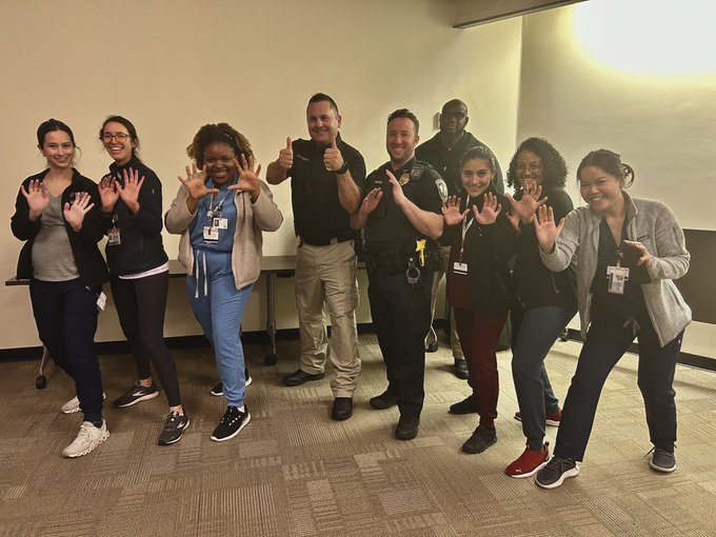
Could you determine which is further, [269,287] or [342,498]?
[269,287]

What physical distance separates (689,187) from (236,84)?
3350mm

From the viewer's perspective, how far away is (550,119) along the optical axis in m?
4.30

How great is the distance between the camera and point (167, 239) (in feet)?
13.0

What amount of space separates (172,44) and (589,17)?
317 centimetres

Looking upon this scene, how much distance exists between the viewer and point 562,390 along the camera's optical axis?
11.0 ft

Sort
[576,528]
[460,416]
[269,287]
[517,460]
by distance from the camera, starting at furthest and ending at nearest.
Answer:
1. [269,287]
2. [460,416]
3. [517,460]
4. [576,528]

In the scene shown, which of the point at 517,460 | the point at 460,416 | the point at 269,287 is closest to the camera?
the point at 517,460

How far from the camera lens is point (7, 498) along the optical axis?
217 cm

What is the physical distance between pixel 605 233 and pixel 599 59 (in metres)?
2.43

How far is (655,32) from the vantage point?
3.62 metres

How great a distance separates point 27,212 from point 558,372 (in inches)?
133

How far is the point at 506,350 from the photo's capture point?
4051mm

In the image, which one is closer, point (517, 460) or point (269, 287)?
point (517, 460)

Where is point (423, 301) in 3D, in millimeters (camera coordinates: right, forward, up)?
(337, 2621, -170)

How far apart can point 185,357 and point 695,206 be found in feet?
12.6

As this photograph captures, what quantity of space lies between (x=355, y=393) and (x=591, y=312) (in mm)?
1573

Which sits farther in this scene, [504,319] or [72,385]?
[72,385]

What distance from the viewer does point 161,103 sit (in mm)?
3785

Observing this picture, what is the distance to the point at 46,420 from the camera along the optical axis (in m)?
2.88

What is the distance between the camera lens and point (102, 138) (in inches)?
99.1

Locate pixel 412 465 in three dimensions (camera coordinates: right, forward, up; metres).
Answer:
(0.26, 2.43, -0.94)

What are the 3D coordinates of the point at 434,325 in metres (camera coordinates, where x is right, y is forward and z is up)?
(0.69, 4.66, -0.52)
